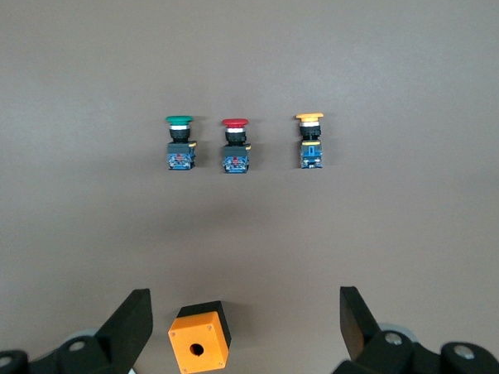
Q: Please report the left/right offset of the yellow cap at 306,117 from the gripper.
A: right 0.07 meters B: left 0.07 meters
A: A
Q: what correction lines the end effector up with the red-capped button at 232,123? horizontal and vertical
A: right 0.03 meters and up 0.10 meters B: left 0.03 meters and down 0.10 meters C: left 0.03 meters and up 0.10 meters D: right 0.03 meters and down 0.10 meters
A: C
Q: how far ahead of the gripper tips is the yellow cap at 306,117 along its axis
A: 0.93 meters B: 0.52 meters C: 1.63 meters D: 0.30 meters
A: D
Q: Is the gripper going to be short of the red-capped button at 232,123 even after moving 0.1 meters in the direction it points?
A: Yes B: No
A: A
